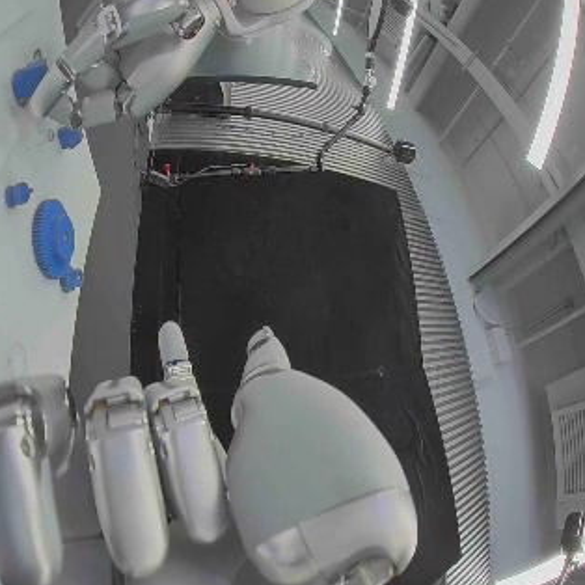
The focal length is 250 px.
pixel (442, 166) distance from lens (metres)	2.377
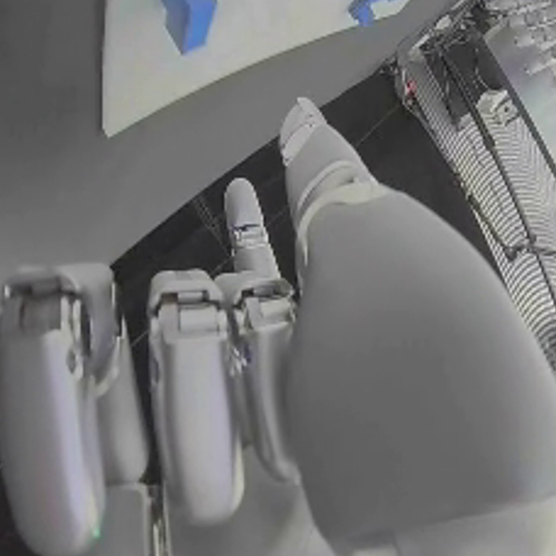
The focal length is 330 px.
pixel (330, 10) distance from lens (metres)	0.244
